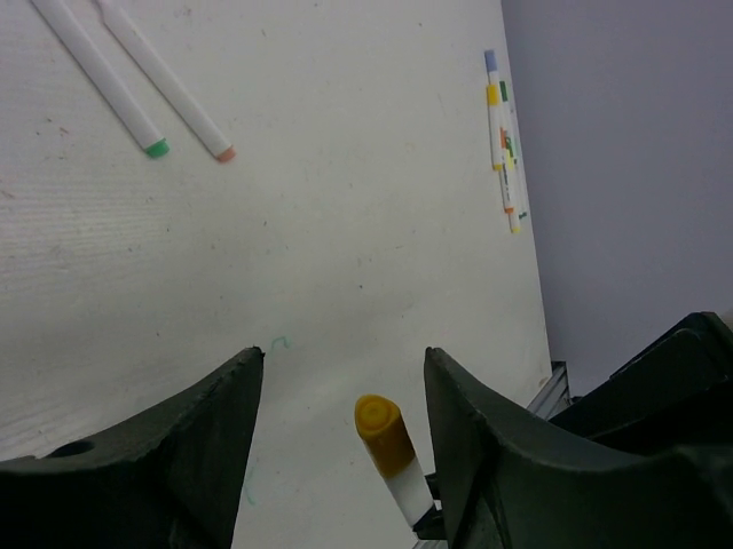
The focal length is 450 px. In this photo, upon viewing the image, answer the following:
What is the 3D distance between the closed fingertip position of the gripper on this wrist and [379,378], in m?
0.248

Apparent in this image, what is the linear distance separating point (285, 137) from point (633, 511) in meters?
0.319

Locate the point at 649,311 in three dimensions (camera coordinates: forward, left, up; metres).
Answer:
(0.699, -0.436, -0.053)

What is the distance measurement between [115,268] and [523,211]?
1.953ft

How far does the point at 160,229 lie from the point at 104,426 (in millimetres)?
104

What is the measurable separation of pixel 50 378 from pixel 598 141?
0.750m

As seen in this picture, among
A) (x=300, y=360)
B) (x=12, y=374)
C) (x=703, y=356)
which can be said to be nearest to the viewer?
(x=703, y=356)

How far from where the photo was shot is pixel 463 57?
573 millimetres

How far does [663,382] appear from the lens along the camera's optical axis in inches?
5.95

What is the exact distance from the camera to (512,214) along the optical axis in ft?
2.152

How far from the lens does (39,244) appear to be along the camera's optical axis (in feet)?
0.654

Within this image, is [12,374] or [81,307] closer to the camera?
[12,374]

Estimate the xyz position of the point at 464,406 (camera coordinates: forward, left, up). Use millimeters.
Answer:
(94, -19, -27)

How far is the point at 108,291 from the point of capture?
22.1 cm

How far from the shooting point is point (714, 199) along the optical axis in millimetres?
624

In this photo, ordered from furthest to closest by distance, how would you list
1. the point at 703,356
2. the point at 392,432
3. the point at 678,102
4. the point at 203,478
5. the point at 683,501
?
the point at 678,102
the point at 703,356
the point at 392,432
the point at 203,478
the point at 683,501

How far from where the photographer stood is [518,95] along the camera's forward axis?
0.752 m

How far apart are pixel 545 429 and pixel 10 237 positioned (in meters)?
0.223

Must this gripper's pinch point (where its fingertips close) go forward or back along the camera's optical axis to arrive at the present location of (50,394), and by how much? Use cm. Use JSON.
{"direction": "forward", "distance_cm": 5.1}

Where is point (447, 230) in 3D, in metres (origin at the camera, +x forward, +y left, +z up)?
(0.505, -0.083, 0.054)

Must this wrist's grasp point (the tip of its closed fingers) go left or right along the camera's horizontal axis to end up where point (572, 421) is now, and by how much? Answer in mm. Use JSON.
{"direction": "right", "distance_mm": 84}

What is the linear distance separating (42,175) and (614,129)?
72.9 centimetres

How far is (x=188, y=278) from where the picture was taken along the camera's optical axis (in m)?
0.255

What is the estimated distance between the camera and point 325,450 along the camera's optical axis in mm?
331

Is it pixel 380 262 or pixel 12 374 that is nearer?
pixel 12 374

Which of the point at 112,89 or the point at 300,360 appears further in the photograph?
the point at 300,360

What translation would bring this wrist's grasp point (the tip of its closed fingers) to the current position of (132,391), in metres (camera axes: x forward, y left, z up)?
(0.078, 0.115, -0.034)
